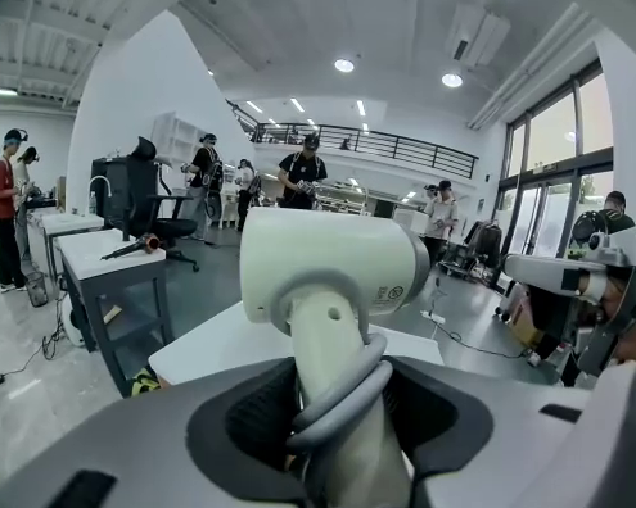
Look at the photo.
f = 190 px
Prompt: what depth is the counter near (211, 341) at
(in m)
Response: About 0.38 m

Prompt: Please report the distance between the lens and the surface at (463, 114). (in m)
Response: About 4.33 m

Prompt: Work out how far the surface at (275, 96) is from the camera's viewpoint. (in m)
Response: About 6.20 m

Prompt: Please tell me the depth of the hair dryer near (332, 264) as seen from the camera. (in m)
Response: About 0.10 m

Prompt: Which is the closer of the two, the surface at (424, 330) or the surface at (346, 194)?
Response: The surface at (424, 330)

